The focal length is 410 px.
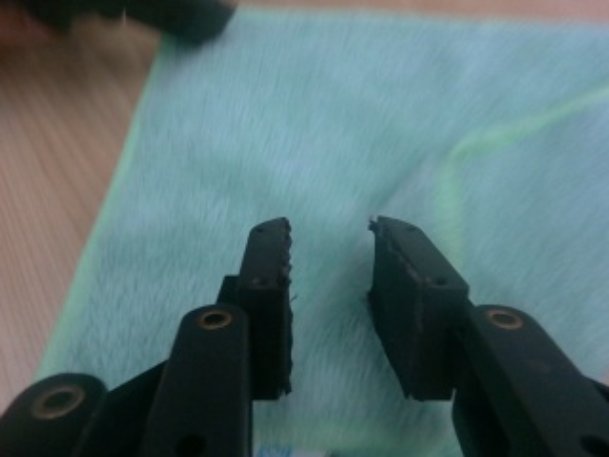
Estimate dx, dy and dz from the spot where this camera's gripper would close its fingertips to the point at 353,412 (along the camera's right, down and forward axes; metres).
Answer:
(0.008, 0.046, 0.009)

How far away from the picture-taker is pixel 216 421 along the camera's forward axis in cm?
5.1

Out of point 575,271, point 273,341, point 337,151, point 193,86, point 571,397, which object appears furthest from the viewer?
point 193,86

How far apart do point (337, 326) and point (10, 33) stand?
0.181 m

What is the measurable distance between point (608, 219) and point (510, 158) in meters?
0.036

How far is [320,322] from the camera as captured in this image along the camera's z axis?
13.2 cm

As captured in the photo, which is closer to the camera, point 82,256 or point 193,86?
point 82,256

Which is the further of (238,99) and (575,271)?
(238,99)

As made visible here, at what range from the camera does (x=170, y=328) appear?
0.137m

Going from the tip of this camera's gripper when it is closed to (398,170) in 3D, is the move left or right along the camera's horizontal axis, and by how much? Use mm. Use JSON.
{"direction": "right", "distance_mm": 28}

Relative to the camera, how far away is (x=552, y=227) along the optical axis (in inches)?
5.45

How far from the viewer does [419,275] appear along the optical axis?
7.9 cm

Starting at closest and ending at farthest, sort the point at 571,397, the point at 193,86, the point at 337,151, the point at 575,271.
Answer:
the point at 571,397 < the point at 575,271 < the point at 337,151 < the point at 193,86

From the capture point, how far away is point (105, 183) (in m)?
0.163

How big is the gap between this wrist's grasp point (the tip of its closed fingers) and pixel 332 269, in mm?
27

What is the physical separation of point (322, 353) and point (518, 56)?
14.1 cm

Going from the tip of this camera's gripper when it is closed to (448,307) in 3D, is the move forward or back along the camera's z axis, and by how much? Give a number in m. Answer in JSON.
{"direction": "back", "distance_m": 0.036}

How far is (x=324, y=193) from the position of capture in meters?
0.152

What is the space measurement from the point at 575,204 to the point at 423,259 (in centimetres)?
8.9

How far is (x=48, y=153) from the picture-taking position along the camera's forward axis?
172 millimetres

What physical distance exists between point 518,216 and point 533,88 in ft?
0.184

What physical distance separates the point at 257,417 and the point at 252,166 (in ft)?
0.292

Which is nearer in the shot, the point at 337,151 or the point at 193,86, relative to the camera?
the point at 337,151

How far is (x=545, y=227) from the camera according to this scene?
13.9cm

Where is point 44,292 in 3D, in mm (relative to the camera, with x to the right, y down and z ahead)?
(-94, 23, 147)

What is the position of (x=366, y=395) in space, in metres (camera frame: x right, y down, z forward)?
(0.018, 0.049, 0.123)

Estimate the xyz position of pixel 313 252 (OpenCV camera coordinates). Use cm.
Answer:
(0.3, 0.8, 14.3)
